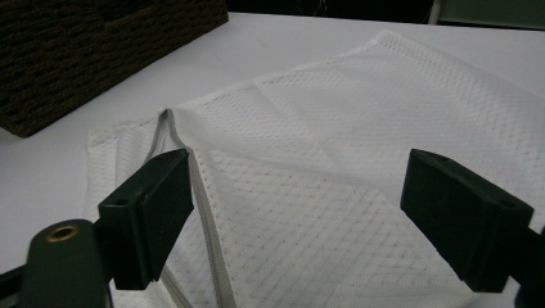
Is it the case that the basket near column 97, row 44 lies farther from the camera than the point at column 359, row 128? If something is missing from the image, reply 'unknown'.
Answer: yes
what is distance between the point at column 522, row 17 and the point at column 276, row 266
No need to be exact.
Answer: 1.62m
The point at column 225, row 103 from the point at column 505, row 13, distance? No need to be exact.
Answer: 1.51m
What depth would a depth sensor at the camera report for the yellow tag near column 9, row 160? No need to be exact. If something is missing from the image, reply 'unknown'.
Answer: unknown
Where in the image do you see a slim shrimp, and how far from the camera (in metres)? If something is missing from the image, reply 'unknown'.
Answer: unknown
